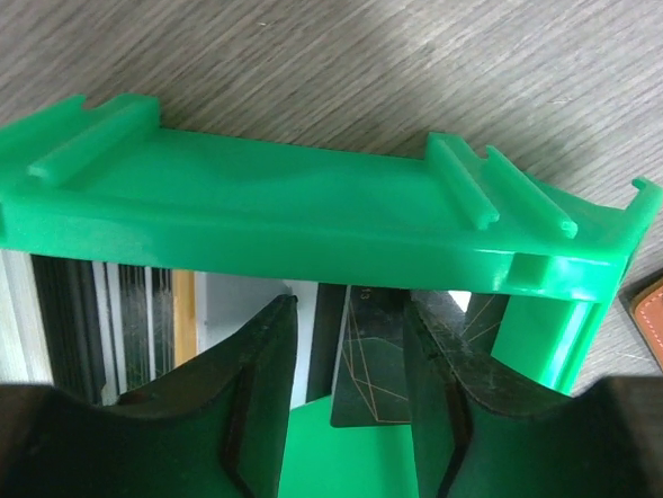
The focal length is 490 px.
For this image, determine the depth of point (621, 51). (Unit: m)
Answer:
0.137 m
which one is more distant point (224, 171) or point (458, 326)
Answer:
point (458, 326)
Point (352, 52) or point (475, 268), which one's closer?
Answer:
point (475, 268)
Give me the depth of point (172, 127). (Unit: m)
Answer:
0.149 m
